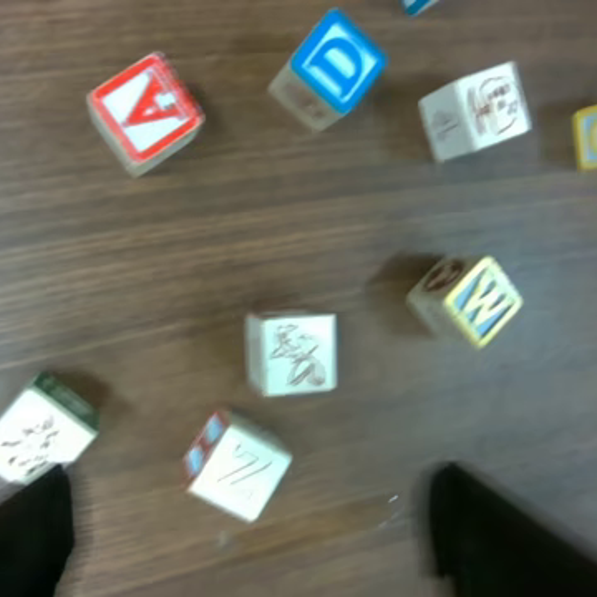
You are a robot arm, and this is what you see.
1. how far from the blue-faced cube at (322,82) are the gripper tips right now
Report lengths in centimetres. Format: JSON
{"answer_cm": 16.1}
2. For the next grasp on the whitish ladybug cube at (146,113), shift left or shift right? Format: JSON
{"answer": "left"}
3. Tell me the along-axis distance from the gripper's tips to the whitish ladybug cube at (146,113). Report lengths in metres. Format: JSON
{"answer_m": 0.132}
